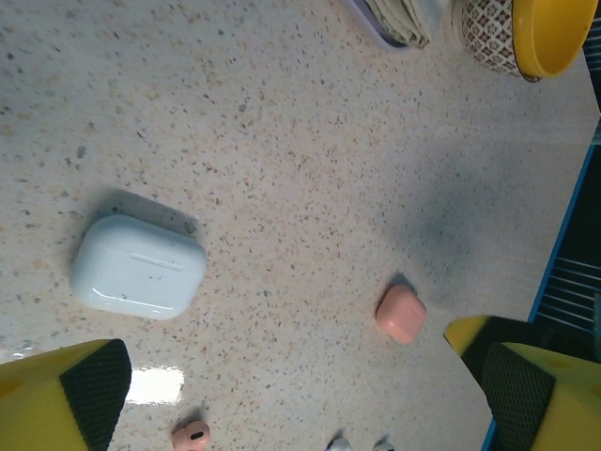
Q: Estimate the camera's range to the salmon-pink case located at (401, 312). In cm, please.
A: Approximately 32.4 cm
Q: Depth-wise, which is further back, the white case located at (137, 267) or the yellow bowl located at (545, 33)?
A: The yellow bowl
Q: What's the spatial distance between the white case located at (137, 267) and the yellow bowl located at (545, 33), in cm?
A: Approximately 36.7 cm
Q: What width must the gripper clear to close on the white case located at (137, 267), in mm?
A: Approximately 57 mm
